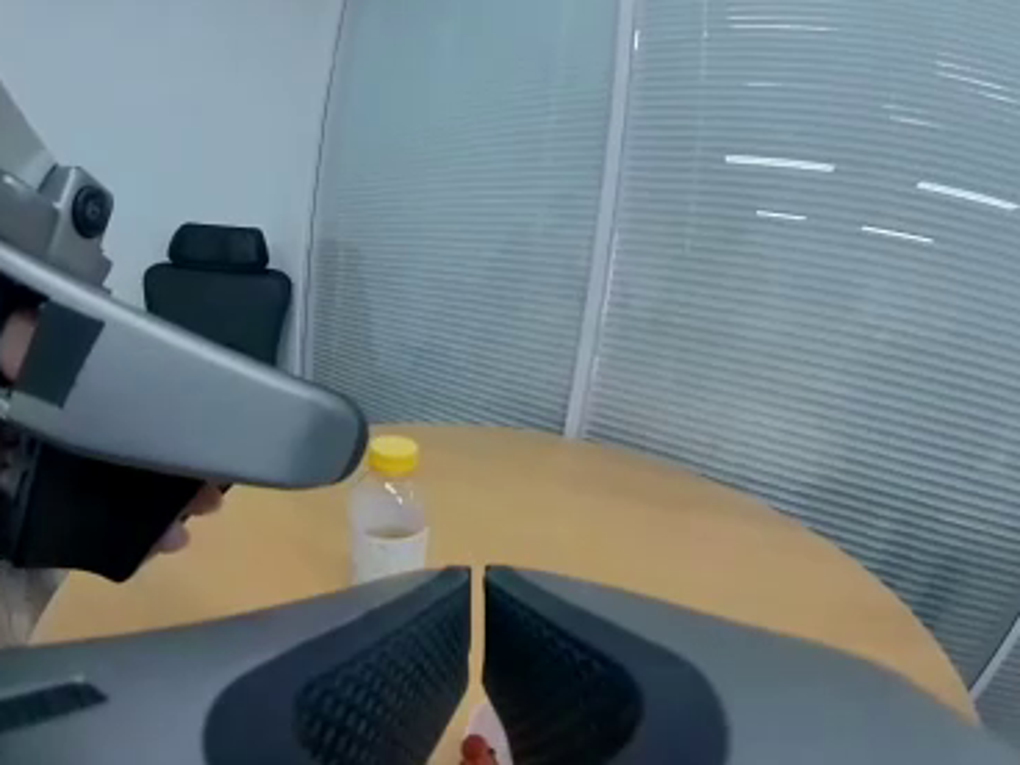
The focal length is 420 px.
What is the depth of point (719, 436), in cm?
76.1
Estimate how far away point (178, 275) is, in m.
1.220
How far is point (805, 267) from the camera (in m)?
0.639
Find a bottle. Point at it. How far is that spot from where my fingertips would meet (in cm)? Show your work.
Where the fingertips would meet: pixel (446, 547), depth ≈ 10.7 cm
Bottle: pixel (392, 533), depth ≈ 33.4 cm
Ahead = object depth − fingertip depth = 33.4 − 10.7 = 22.7 cm
Right of the fingertips ≈ -6.0 cm
Down from the fingertips ≈ 10.1 cm
Straight-line distance = √(ahead² + right² + down²) = √(22.7² + (-6.0)² + 10.1²) = 25.6 cm
